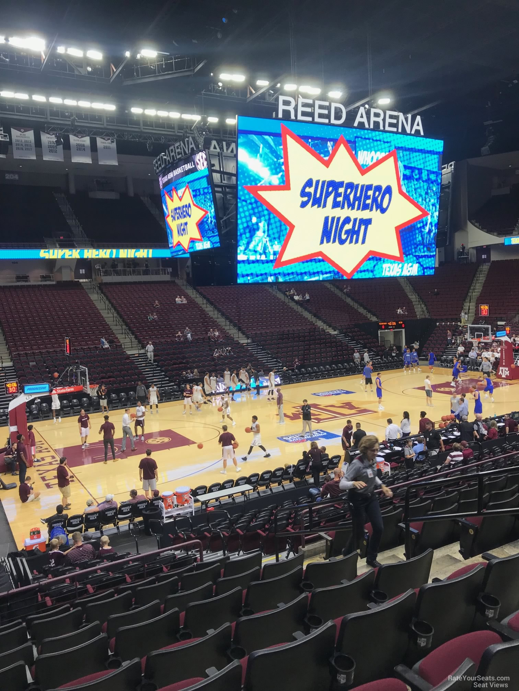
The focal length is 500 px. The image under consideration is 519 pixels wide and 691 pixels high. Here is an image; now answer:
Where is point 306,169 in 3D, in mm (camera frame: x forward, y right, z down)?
(12656, 1183, -4450)

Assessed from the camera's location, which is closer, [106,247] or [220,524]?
[220,524]

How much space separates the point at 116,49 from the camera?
1830 centimetres

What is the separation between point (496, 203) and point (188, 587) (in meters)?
42.5

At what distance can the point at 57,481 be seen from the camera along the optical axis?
13.8 metres

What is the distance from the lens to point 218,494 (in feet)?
34.9

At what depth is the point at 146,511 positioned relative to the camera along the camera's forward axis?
33.2 ft

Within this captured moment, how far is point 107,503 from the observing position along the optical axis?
34.7 ft

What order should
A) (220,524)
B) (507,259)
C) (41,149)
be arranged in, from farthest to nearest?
(507,259) > (41,149) > (220,524)

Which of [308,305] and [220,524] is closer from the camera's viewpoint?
[220,524]

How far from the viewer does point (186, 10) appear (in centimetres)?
1562

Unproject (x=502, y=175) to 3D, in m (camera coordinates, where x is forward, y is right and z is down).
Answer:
(41.19, 19.92, -14.00)

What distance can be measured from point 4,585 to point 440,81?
24.4 metres

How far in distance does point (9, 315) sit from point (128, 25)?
56.2ft

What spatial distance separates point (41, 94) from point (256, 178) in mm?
14864

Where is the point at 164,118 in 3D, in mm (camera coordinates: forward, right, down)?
(26438, -5005, -12011)

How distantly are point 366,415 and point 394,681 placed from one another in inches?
686

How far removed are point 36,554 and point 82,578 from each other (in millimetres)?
2095

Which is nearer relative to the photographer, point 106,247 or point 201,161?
point 201,161

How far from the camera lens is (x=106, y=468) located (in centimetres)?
1476

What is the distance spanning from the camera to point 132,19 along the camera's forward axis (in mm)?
15930

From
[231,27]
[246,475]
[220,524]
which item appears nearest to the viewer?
[220,524]

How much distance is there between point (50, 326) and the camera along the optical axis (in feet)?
90.0
